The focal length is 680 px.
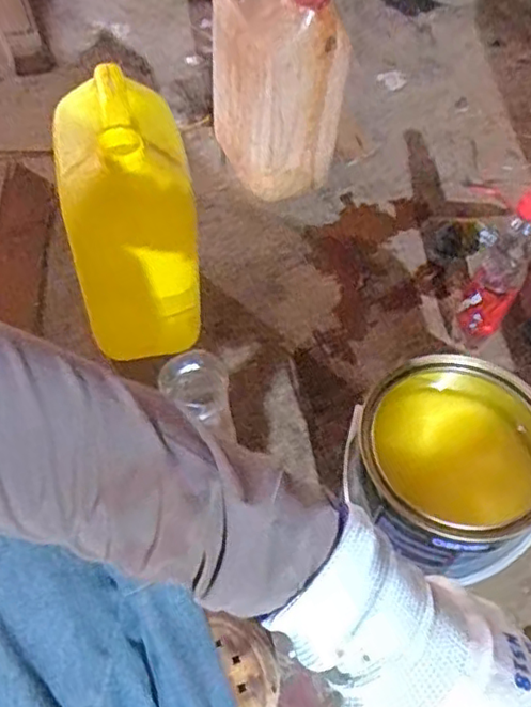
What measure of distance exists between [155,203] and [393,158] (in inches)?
21.19

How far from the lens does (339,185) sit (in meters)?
1.02

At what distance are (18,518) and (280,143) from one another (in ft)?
2.52

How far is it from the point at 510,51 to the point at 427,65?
16.9 cm

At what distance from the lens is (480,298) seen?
797 mm

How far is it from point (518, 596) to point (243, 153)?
0.67 metres

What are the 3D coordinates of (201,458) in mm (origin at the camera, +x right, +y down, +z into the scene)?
(-22, 37, 241)

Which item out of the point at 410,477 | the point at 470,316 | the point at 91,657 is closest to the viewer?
the point at 91,657

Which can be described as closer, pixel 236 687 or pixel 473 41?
pixel 236 687

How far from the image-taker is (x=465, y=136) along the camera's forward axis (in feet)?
3.58

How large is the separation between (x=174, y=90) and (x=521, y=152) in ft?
1.79

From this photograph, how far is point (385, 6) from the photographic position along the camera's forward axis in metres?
1.28

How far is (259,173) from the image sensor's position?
960mm

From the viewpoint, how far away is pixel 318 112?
0.89 m

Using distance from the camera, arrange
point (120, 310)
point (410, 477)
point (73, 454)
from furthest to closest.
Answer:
point (120, 310)
point (410, 477)
point (73, 454)

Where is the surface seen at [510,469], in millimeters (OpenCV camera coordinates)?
(219, 104, 595)

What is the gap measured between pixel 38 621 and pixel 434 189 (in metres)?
0.90

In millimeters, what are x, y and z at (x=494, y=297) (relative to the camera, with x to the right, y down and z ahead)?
(266, -65, 789)

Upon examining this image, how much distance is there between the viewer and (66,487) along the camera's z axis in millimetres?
225

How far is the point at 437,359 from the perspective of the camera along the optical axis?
0.62m

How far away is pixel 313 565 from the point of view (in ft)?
0.75

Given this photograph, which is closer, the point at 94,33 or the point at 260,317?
the point at 260,317

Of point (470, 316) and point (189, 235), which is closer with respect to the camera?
point (189, 235)
